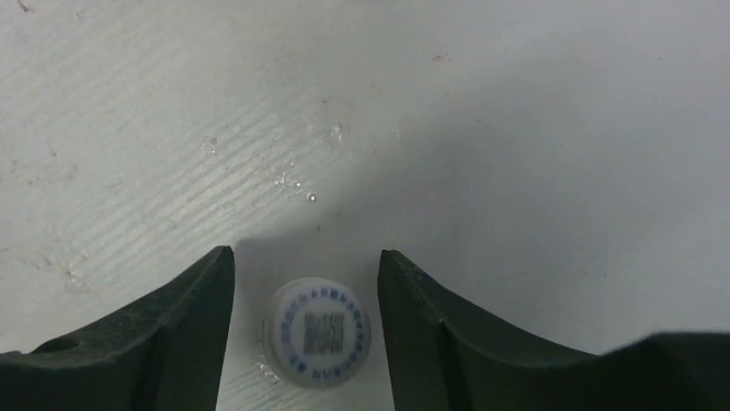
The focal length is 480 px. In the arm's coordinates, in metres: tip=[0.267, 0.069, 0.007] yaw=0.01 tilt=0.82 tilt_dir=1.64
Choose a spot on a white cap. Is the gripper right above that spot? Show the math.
White cap: at (317, 326)
Going straight down, the gripper lands at: (307, 255)
Error right in the image ~ 0.004 m
Error up in the image ~ -0.020 m
Image right, in the arm's axes = (cos(yaw), sin(yaw)) = (cos(0.01), sin(0.01)) = (1.000, 0.010)
Image up, in the arm's axes = (-sin(yaw), cos(yaw)) = (-0.010, 1.000)
Move = error right * image right + error up * image up = 0.004 * (1.000, 0.010) + (-0.020) * (-0.010, 1.000) = (0.004, -0.020) m
Goal = tip + move = (0.267, 0.069) + (0.004, -0.020) = (0.271, 0.049) m
Distance to move = sqrt(0.004**2 + (-0.020)**2) = 0.02040 m
Lined up (within 0.02 m)? 0.02040 >= 0.02, so no
